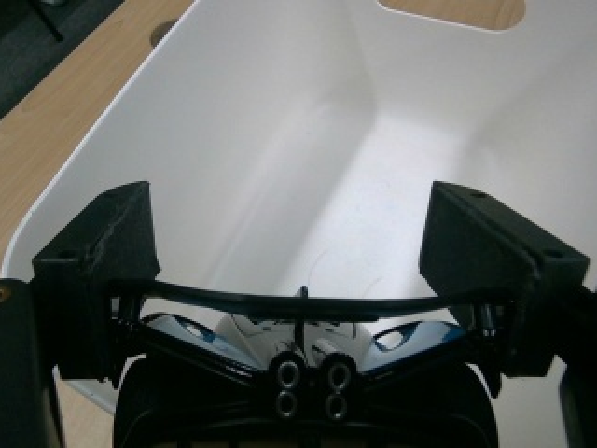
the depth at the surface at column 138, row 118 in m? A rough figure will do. 0.16 m
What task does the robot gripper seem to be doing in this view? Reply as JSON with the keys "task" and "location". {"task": "reaching into a container, perhaps to pick or place something", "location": "white bin on a wooden surface"}
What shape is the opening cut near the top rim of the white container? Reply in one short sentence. It is an elongated slot with rounded corners.
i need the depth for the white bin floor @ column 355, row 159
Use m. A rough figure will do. 0.30 m
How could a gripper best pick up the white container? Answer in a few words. Grip it by its rim or handle opening.
